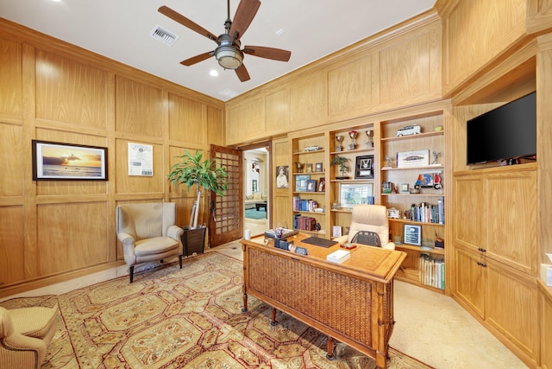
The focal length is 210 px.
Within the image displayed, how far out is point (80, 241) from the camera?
10.6 feet

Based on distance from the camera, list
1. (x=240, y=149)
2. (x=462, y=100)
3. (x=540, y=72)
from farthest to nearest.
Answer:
(x=240, y=149) > (x=462, y=100) > (x=540, y=72)

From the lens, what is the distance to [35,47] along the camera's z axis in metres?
2.86

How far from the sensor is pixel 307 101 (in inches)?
148

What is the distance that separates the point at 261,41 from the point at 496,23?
2.48 meters

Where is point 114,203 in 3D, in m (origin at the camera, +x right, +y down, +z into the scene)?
(-2.72, 0.32, 3.53)

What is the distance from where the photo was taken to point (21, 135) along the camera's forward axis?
9.13 feet

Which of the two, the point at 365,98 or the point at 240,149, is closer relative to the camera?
the point at 365,98

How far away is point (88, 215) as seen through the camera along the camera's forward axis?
3.29 meters

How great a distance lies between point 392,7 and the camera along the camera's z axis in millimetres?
2430

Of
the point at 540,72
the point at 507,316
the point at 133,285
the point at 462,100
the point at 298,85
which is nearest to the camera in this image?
the point at 540,72

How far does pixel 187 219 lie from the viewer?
4.51 m

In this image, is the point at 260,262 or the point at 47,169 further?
the point at 47,169

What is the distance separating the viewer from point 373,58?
3053mm

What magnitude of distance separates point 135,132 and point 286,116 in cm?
278

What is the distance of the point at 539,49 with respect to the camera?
5.00 feet

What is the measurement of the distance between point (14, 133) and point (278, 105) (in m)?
3.85

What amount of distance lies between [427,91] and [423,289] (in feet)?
8.38

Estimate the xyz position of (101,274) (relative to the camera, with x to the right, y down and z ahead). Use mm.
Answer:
(-2728, 1401, 3285)

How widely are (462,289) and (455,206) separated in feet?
3.06

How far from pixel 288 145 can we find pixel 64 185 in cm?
368

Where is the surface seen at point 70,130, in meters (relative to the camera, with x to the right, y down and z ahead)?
(-3.07, -0.80, 3.14)

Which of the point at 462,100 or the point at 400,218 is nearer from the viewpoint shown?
the point at 462,100
